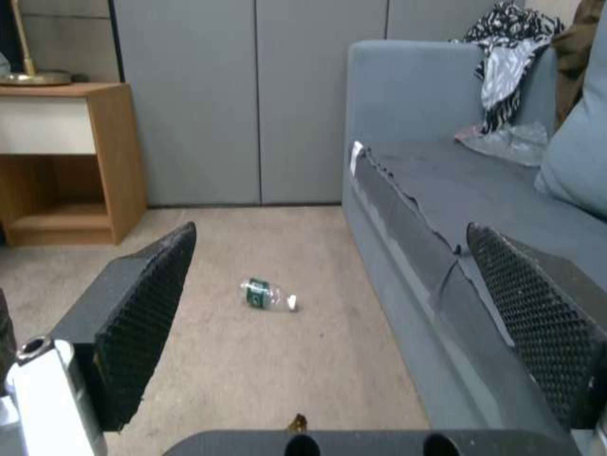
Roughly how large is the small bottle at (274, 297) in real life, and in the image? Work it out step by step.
Physical span ≈ 17.9 cm
Edges: (241, 289), (296, 303)
Apparent span = sqrt((296 - 241)^2 + (303 - 289)^2) = 57 px
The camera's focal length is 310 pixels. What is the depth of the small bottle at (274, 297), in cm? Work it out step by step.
Depth = focal length * physical span / apparent span = 310 * 17.9 / 57 = 97.4 cm
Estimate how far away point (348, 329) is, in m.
0.920
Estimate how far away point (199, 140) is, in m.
1.552
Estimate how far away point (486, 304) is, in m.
0.444
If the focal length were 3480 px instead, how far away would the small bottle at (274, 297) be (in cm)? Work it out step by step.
Depth = focal length * physical span / apparent span = 3480 * 17.9 / 57 = 1092.8 cm
